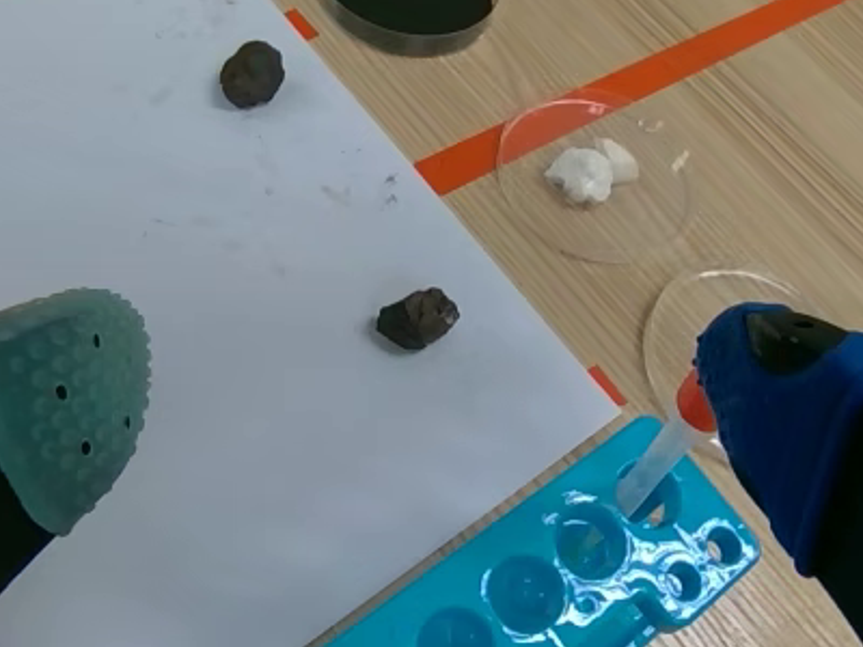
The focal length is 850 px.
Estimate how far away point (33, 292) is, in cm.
29.2
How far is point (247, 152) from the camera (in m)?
0.341
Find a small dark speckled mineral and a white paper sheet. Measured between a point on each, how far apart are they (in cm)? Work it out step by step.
Small dark speckled mineral: pixel (421, 315), depth ≈ 29.9 cm
White paper sheet: pixel (39, 141), depth ≈ 32.2 cm
Gap across the image ≈ 16.4 cm
Depth gap = 32.2 − 29.9 = 2.3 cm
Distance = √(gap across the image² + depth gap²) = √(16.4² + 2.3²) = 16.6 cm
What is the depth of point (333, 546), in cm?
27.3
